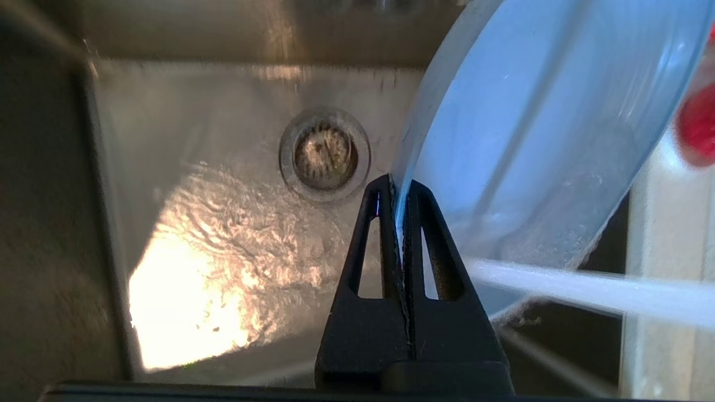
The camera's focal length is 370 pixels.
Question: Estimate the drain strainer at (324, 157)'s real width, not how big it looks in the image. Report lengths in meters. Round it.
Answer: 0.12 m

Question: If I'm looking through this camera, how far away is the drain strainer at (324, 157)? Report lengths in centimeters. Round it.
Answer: 46 cm

